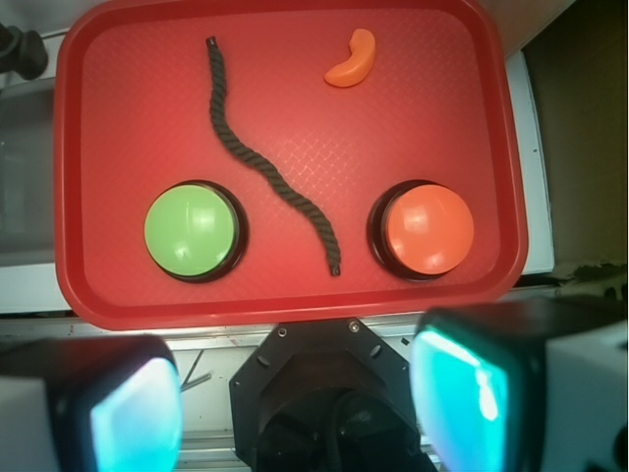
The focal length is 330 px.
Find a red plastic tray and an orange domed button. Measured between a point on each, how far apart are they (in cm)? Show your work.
Red plastic tray: pixel (428, 117), depth ≈ 29.2 cm
Orange domed button: pixel (428, 225), depth ≈ 24.7 cm
Difference in the image plane ≈ 10.3 cm
Depth difference = 29.2 - 24.7 = 4.5 cm
Distance = √(difference in the image plane² + depth difference²) = √(10.3² + 4.5²) = 11.2 cm
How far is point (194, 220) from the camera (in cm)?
24.9
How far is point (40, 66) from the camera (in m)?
0.291
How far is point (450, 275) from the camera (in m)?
0.286
